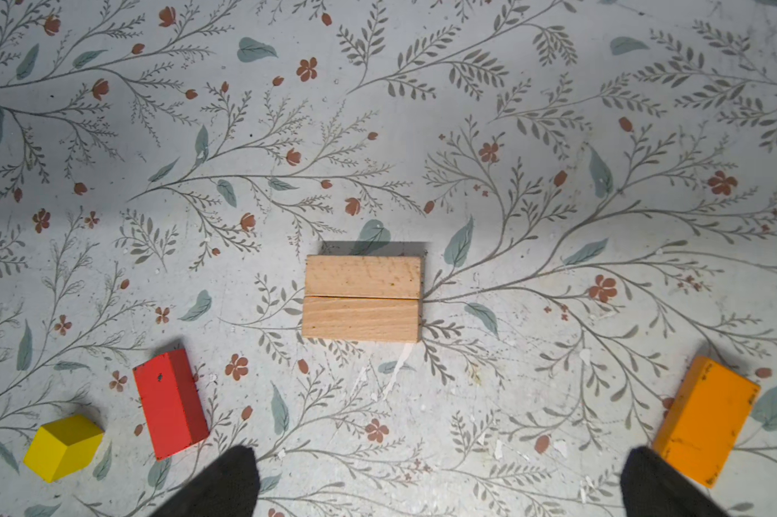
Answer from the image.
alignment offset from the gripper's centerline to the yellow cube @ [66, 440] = left: 24.3 centimetres / down: 12.7 centimetres
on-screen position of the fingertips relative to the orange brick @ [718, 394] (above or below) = below
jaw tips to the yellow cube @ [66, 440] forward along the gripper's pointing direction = 10.9 centimetres
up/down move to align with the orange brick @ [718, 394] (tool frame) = down: 6.6 centimetres
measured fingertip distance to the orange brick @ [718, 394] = 18.4 centimetres
